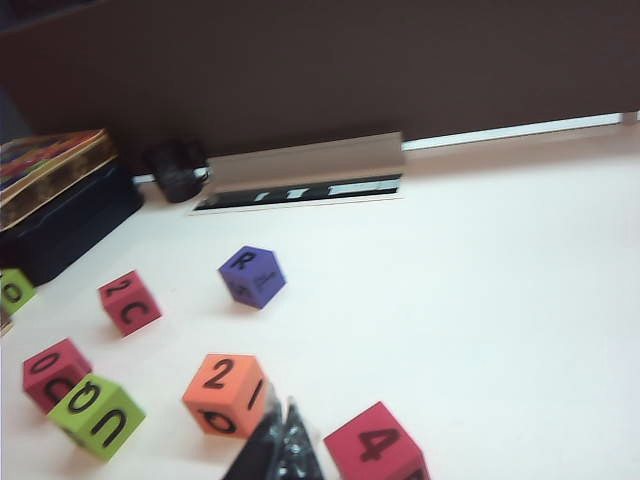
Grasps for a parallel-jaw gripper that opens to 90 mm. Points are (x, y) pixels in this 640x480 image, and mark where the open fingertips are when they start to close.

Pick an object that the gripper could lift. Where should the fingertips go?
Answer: [[180, 420], [273, 401]]

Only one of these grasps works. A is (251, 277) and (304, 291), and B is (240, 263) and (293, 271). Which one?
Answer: B

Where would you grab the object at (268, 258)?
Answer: [[237, 306], [286, 260]]

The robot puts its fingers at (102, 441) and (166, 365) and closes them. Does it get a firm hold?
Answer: No

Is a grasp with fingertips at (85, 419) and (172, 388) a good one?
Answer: No

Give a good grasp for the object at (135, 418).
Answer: [[57, 448], [143, 392]]

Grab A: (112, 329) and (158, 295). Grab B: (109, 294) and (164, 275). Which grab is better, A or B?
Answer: A

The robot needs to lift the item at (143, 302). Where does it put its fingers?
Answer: [[104, 320], [158, 290]]

